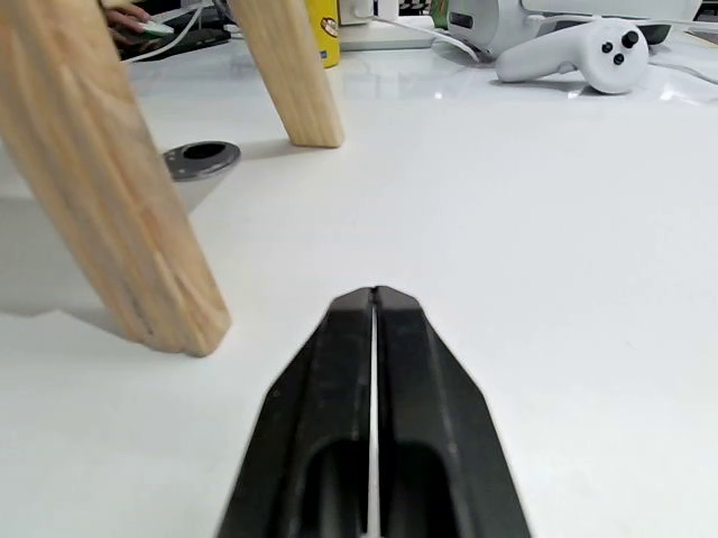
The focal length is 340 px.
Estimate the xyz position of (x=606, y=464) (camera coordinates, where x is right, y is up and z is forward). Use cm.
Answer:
(6.6, -4.8, 9.2)

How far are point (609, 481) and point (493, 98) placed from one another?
1.058 feet

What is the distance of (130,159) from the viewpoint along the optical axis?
8.6 cm

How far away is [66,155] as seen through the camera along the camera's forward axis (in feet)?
0.268

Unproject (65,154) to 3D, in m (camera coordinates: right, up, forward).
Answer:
(-0.072, 0.032, 0.082)

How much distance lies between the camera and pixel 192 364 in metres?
0.116

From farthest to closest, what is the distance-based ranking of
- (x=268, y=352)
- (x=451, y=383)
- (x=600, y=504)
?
1. (x=268, y=352)
2. (x=600, y=504)
3. (x=451, y=383)

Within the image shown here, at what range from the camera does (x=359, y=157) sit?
23.5 centimetres

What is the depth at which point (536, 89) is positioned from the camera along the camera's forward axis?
328 millimetres

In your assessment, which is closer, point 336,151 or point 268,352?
point 268,352

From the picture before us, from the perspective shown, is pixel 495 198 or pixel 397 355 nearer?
pixel 397 355

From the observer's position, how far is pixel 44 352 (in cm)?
12.0

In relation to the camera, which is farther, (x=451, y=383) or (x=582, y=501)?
(x=582, y=501)

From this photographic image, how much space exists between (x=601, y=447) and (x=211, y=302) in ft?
0.415

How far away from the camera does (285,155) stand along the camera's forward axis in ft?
0.798

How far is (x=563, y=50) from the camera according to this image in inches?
11.89

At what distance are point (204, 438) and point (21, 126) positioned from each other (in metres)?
0.090

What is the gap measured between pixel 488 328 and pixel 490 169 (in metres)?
0.128

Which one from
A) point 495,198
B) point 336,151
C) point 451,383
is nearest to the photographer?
point 451,383

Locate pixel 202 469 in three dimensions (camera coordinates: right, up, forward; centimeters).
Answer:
(-4.1, -4.7, 8.8)

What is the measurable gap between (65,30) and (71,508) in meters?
0.107

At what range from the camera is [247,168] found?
0.749ft

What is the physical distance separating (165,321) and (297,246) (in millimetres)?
71
